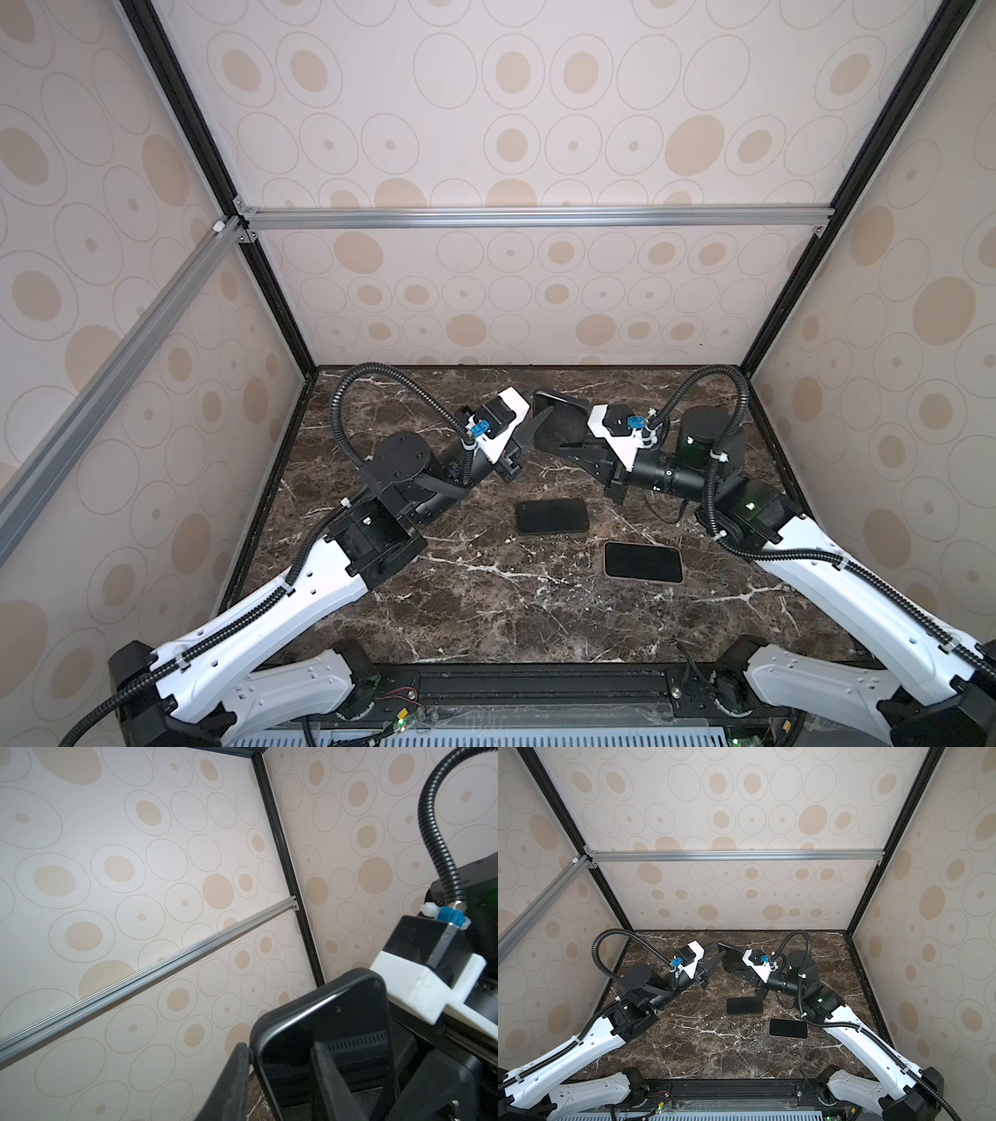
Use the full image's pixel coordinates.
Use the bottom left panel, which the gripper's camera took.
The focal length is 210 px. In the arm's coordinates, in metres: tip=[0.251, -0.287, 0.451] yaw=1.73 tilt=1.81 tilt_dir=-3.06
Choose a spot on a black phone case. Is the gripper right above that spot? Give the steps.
Black phone case: at (345, 985)
Going straight down, the gripper lands at: (276, 1054)
Error right in the image ~ 0.039 m
Error up in the image ~ 0.012 m
Image right, in the arm's axes = (cos(yaw), sin(yaw)) = (cos(1.73), sin(1.73)) = (-0.159, 0.987)
Image up, in the arm's axes = (-sin(yaw), cos(yaw)) = (-0.987, -0.159)
Move = error right * image right + error up * image up = 0.039 * (-0.159, 0.987) + 0.012 * (-0.987, -0.159) = (-0.018, 0.037) m
Target = tip + move = (0.251, -0.287) + (-0.018, 0.037) = (0.233, -0.250) m
Distance to move = sqrt((-0.018)**2 + 0.037**2) = 0.041 m
Lined up (within 0.02 m)? 0.041 >= 0.02, so no
